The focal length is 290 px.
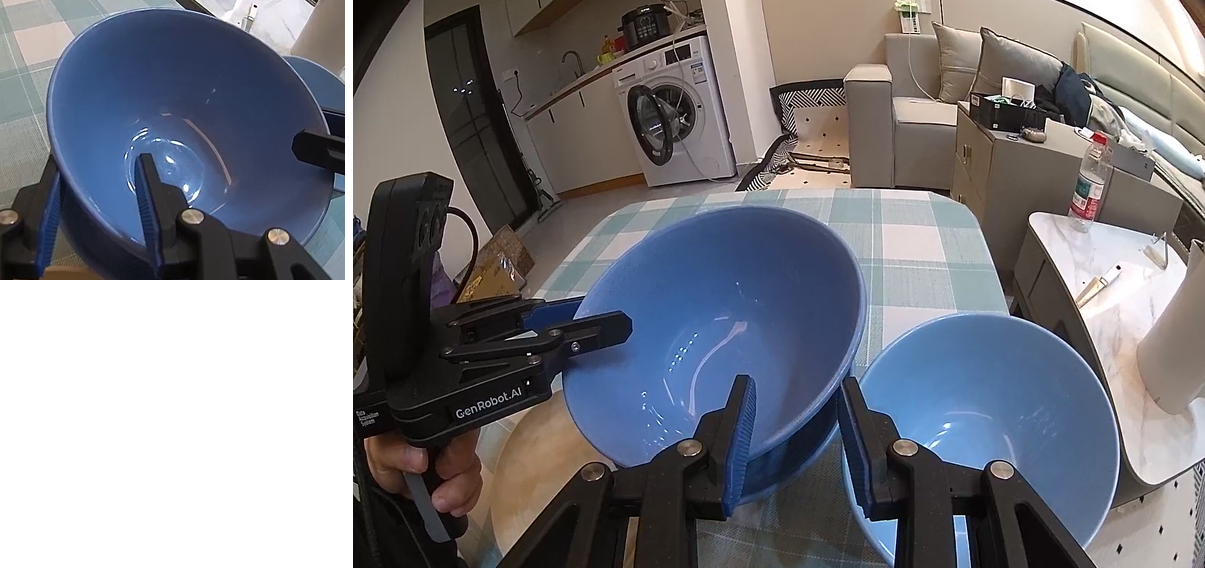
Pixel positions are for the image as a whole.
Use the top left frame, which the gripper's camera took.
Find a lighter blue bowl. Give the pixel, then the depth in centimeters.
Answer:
(320, 81), 31.5 centimeters

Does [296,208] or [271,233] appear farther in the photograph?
[296,208]

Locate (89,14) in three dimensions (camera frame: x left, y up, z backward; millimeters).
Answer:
(122, 190, -389)

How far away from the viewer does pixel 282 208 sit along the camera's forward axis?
166 mm

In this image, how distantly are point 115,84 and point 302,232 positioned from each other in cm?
14.3

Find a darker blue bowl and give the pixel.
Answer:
(104, 264)

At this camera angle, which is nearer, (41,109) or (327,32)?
(41,109)

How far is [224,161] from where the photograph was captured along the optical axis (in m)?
0.214

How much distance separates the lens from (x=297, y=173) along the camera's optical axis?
6.86 inches

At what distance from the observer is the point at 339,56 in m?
0.569

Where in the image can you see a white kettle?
(334, 39)

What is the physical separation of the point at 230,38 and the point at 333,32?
0.492m

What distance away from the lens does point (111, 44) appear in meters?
0.167

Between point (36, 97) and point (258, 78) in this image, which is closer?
point (258, 78)

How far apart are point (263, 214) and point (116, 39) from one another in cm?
14.5

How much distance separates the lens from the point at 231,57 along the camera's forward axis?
20.4 centimetres

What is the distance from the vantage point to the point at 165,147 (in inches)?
8.13

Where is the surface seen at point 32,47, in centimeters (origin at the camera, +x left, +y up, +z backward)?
(17.6, 11.5, -31.8)

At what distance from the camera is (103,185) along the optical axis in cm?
15.4

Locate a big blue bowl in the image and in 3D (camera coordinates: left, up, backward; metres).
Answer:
(179,104), at (-0.005, 0.026, -0.214)
